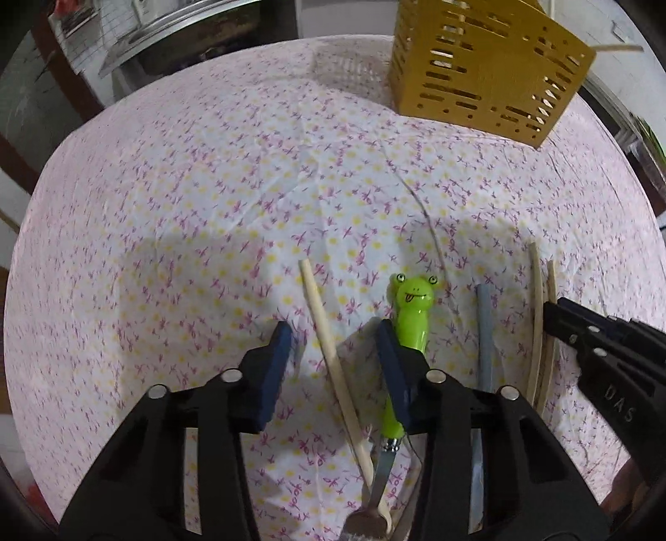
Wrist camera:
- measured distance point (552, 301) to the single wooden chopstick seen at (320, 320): 15.1 centimeters.
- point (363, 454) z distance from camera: 10.1 centimeters.
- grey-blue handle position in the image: (483, 333)
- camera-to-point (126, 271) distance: 13.0 centimeters.
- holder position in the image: (478, 70)
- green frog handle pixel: (410, 316)
